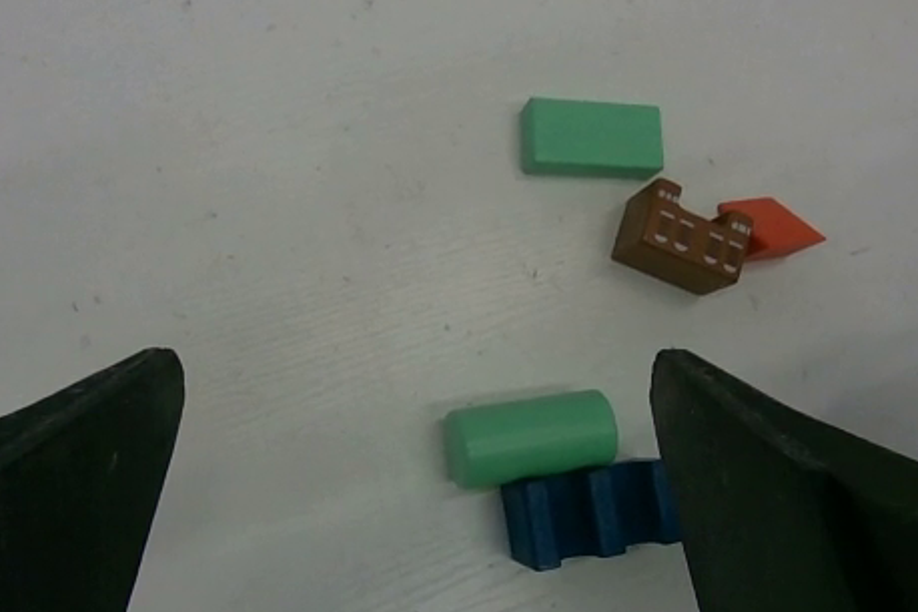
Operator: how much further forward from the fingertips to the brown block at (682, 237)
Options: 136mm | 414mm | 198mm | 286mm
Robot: 136mm
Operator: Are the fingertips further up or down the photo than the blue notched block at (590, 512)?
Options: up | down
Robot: up
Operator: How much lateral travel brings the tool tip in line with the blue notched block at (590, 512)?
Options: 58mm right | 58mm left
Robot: 58mm right
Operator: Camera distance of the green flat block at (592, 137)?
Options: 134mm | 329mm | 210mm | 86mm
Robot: 329mm
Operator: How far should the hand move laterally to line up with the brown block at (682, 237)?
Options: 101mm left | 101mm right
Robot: 101mm right
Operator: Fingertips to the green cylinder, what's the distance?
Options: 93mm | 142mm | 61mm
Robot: 142mm
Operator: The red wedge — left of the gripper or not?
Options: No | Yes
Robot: No
